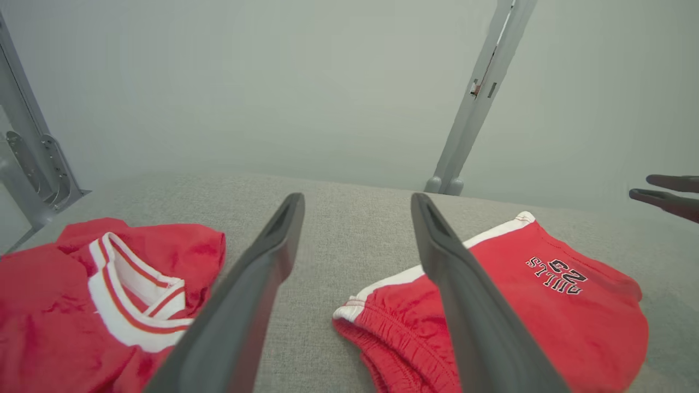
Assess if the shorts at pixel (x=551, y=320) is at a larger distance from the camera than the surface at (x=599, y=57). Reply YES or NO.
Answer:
NO.
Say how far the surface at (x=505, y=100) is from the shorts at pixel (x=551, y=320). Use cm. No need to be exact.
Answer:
approx 58 centimeters
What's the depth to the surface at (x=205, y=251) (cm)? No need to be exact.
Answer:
It's about 22 centimeters away.
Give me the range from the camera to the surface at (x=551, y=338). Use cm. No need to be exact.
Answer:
Depth: 19 centimeters.
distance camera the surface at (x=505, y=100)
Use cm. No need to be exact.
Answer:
63 centimeters from the camera.
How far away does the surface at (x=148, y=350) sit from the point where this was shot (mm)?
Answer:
That's 141 millimeters.
